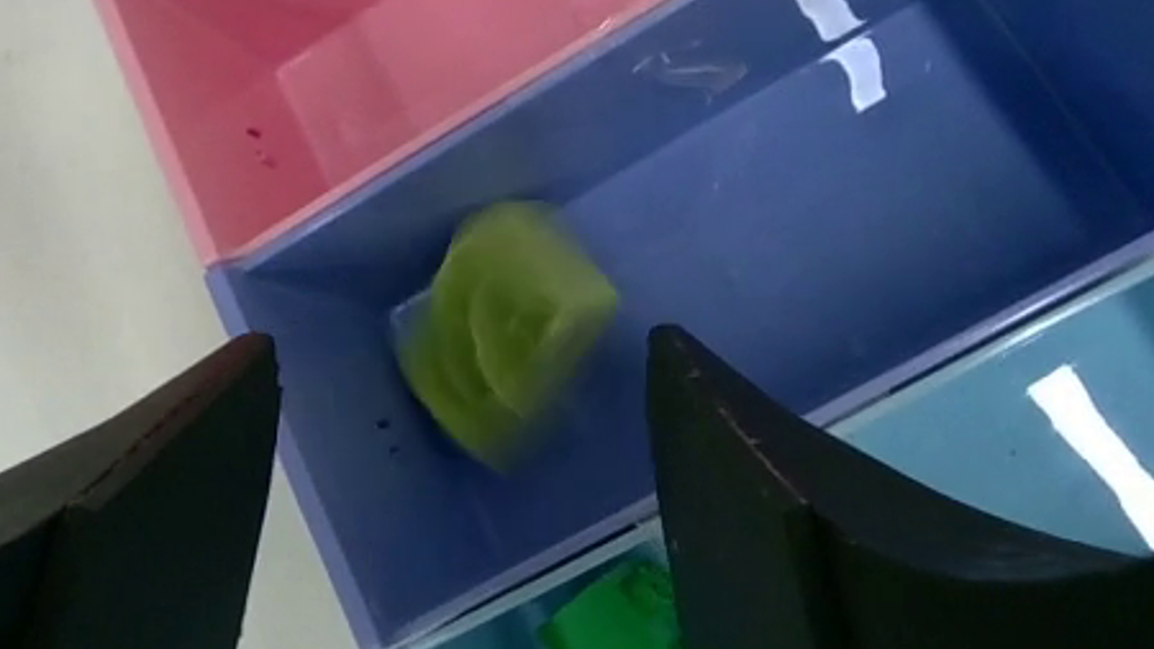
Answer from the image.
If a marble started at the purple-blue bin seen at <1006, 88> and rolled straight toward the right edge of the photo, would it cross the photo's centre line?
No
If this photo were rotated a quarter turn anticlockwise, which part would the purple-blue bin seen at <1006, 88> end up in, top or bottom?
Top
